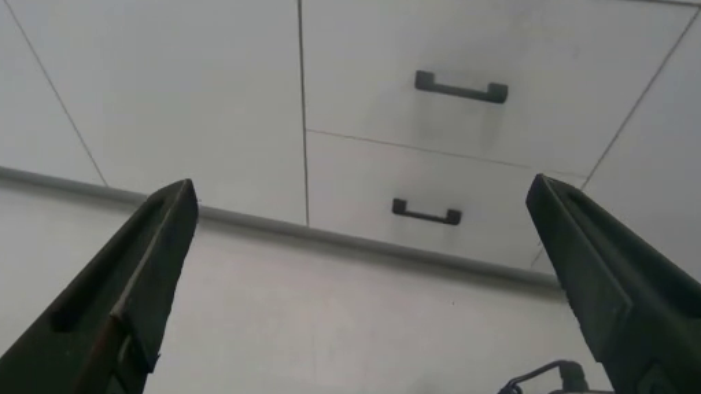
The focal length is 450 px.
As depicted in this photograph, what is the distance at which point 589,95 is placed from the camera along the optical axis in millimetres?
479

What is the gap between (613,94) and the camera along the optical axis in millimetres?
473

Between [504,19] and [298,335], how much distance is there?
0.541 metres

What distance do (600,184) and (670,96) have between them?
0.134m

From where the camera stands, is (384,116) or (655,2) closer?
(655,2)

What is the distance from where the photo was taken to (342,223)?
723 millimetres

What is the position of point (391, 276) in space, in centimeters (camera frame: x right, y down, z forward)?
(7.4, 14.4, 81.1)

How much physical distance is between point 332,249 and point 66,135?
481 mm

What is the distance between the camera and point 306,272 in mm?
802

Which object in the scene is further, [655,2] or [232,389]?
[232,389]

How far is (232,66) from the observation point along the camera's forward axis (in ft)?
1.746

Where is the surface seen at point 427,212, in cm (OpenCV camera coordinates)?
(11.2, 2.3, 66.4)

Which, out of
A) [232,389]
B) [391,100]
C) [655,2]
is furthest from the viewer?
[232,389]

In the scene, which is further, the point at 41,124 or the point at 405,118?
the point at 41,124

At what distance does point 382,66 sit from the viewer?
497 millimetres

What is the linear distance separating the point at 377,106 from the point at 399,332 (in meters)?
0.392

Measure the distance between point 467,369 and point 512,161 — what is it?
351mm

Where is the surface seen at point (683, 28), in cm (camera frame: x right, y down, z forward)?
(29.6, -15.0, 41.3)

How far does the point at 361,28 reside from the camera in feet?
1.535

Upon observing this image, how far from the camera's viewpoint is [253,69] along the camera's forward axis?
530mm

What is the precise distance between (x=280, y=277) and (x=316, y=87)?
386 millimetres

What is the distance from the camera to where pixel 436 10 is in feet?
1.444

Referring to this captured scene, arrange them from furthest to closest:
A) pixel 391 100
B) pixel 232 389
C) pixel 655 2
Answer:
pixel 232 389 → pixel 391 100 → pixel 655 2
